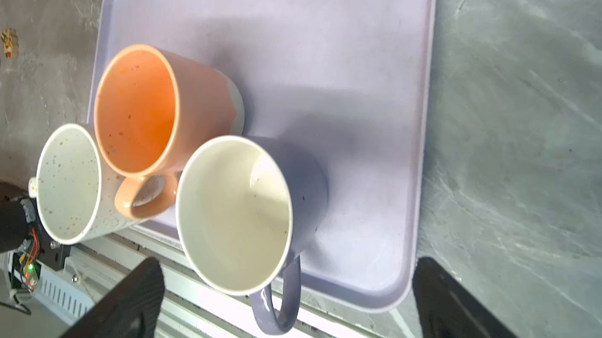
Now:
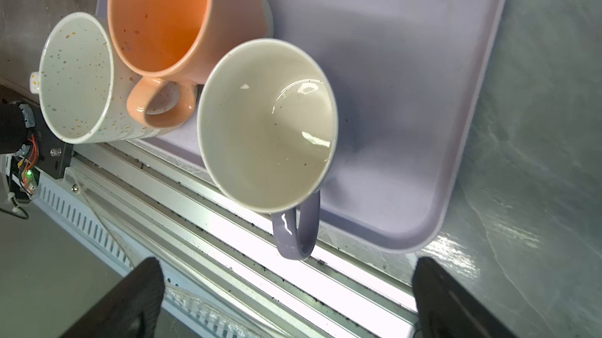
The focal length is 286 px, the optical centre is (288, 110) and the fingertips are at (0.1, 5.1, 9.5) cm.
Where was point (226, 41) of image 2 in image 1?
[198, 134]
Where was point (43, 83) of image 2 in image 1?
[40, 188]
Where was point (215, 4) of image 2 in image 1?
[182, 107]
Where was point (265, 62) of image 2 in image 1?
[230, 153]
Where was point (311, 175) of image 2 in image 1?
[278, 252]
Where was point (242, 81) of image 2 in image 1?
[212, 171]
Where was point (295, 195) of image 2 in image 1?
[265, 274]
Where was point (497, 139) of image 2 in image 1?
[450, 189]
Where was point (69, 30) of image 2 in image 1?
[62, 138]
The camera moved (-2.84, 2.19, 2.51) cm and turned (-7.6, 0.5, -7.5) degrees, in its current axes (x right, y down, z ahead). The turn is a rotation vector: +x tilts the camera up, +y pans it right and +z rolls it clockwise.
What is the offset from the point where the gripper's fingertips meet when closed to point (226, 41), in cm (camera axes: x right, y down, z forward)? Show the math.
Same point in image 1: (198, 134)
Lens distortion: small, but non-square pixels can throw off triangulation
Depth ~ 18.1 cm
Right of the camera ~ -3.9 cm
Down from the camera ~ -4.1 cm
From the fingertips = (right, down, depth) - fingertips = (-3.9, -4.1, 18.1) - (0.1, 5.1, 9.5) = (-4.0, -9.2, 8.6) cm
If I closed now, would that point be between the fingertips? no
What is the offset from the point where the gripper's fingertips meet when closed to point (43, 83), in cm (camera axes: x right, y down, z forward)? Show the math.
Same point in image 1: (40, 188)
Lens distortion: small, but non-square pixels can throw off triangulation
Depth ~ 22.6 cm
Right of the camera = (x - centre x) * depth / focal length = (43 - 288) * 22.6 / 286 = -19.4 cm
Down from the camera = (y - centre y) * depth / focal length = (83 - 110) * 22.6 / 286 = -2.1 cm
From the fingertips = (right, down, depth) - fingertips = (-19.4, -2.1, 22.6) - (0.1, 5.1, 9.5) = (-19.5, -7.2, 13.1) cm
If I closed now, would that point be between the fingertips? no
